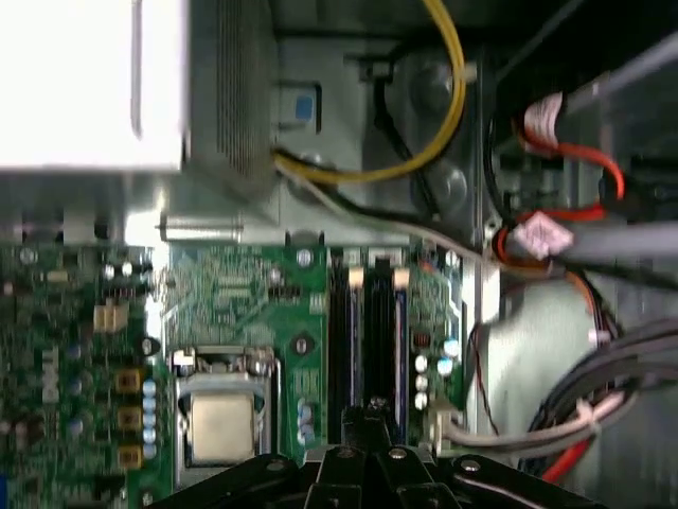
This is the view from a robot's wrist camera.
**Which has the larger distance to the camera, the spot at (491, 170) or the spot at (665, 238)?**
As for the spot at (491, 170) and the spot at (665, 238), the farther away is the spot at (491, 170).

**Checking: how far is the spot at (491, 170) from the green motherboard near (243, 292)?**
The straight-line distance between the spot at (491, 170) and the green motherboard near (243, 292) is 125 mm.

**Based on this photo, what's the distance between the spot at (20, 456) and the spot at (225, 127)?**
In the real scene, the spot at (20, 456) and the spot at (225, 127) are separated by 210 mm, point to point.

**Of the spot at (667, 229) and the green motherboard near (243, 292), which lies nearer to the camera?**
Of the two, the spot at (667, 229) and the green motherboard near (243, 292), the one nearest the camera is the spot at (667, 229).

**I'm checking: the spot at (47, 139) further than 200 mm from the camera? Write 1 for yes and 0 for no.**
0

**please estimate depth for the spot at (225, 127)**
The depth at the spot at (225, 127) is 92 mm.

